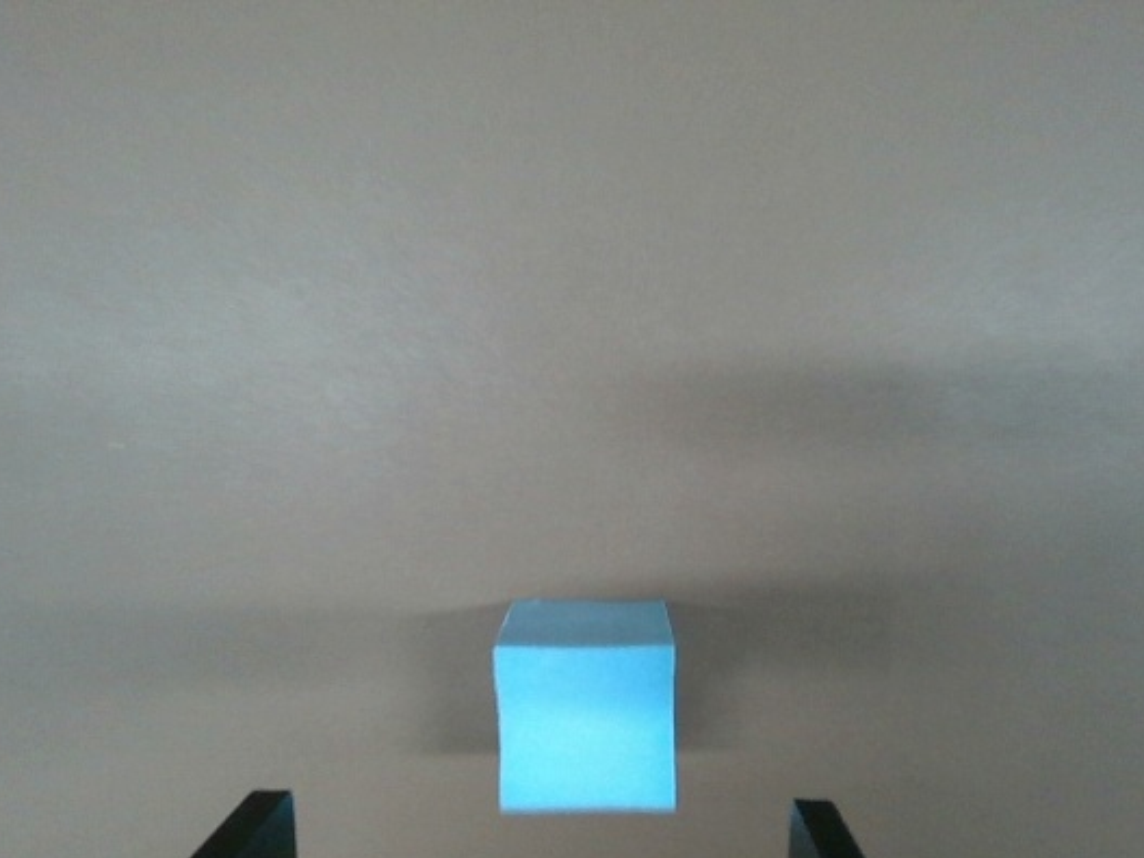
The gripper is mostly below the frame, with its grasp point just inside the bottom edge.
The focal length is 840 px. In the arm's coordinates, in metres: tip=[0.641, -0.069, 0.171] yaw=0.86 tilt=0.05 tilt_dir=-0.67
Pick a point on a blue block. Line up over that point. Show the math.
Blue block: pixel (583, 709)
Where the gripper would land: (564, 669)
Error right in the picture ≈ 0.007 m
Error up in the picture ≈ -0.014 m
Picture right, in the arm's axes = (cos(yaw), sin(yaw)) = (cos(0.86), sin(0.86)) = (0.652, 0.758)
Picture up, in the arm's axes = (-sin(yaw), cos(yaw)) = (-0.758, 0.652)
Move = error right × picture right + error up × picture up = 0.007 × (0.652, 0.758) + (-0.014) × (-0.758, 0.652) = (0.015, -0.004) m
New position = tip + move = (0.641, -0.069) + (0.015, -0.004) = (0.656, -0.073) m
Length of the move = √(0.015² + (-0.004)²) = 0.016 m
Already lined up (within 0.02 m)? 0.016 < 0.02, so yes
